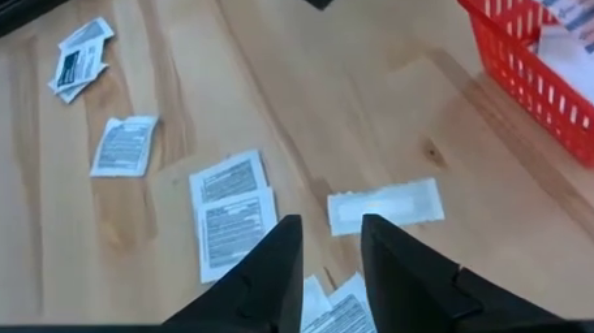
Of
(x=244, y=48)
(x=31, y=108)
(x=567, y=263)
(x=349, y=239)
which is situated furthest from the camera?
(x=31, y=108)

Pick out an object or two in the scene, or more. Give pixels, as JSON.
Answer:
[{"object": "oblong white packet", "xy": [386, 206]}]

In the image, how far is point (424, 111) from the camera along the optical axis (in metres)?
0.257

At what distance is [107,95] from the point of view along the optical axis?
356 mm

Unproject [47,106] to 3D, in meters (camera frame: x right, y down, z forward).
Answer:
(-0.220, -0.053, 0.374)

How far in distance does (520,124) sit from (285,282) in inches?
8.30

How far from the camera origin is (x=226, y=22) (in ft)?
1.173

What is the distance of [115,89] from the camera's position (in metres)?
0.357

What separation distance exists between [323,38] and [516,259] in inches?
7.80

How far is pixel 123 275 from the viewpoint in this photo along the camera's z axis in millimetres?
262

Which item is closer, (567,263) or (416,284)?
(416,284)

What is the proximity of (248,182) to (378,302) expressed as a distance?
177mm

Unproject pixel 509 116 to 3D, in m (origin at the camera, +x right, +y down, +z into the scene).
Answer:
(0.120, -0.028, 0.238)

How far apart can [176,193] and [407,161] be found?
149mm

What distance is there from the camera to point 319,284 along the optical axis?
0.730 feet

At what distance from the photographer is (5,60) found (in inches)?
17.15

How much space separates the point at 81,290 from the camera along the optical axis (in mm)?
266

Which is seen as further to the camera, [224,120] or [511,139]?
[224,120]
